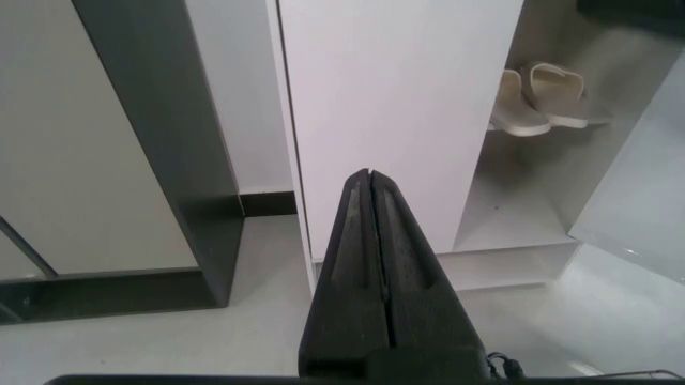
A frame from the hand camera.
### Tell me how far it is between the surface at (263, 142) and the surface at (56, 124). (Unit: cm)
~35.7cm

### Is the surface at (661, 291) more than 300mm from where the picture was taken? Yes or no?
Yes

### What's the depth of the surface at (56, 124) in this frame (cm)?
~36.8cm

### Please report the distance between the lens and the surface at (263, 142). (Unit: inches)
~27.2in

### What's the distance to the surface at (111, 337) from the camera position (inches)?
~23.3in

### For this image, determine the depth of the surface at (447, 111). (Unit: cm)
~38.7cm

